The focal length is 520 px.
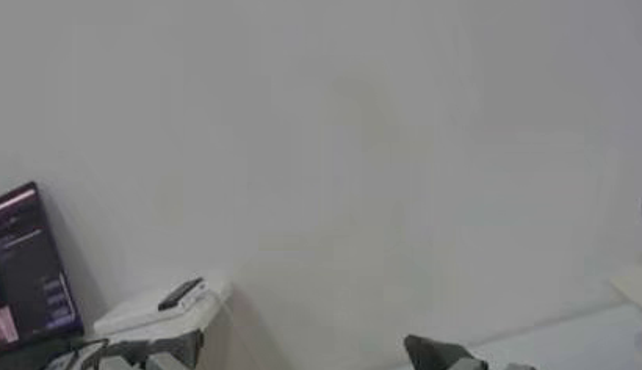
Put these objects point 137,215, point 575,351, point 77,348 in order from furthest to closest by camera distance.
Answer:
point 137,215
point 77,348
point 575,351

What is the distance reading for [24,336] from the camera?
78.1 cm

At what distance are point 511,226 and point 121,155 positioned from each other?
1.818 ft

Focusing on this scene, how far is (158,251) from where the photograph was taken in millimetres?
768

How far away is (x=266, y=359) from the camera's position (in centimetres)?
76.4

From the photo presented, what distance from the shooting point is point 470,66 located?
649 mm

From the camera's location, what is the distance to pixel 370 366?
2.419 feet

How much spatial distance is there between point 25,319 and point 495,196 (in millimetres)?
729

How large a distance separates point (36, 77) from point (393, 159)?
21.29 inches

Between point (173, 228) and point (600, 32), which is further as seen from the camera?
point (173, 228)

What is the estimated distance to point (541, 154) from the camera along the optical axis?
654mm

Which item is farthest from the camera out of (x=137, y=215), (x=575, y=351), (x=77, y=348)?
(x=137, y=215)

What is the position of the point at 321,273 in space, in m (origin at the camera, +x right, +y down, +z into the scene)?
(0.000, 0.126, 0.728)

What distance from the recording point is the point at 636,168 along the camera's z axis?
2.099 feet

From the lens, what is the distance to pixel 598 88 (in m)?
0.630

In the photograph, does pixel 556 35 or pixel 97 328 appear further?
pixel 97 328

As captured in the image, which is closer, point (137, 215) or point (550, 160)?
point (550, 160)

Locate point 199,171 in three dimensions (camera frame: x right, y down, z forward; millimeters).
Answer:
(-175, -19, 734)

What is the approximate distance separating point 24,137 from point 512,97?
2.315 feet

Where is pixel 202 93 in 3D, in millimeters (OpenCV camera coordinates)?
(-165, -126, 713)

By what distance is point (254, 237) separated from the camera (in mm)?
737

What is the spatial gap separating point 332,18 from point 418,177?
0.232 metres

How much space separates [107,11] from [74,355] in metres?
0.475
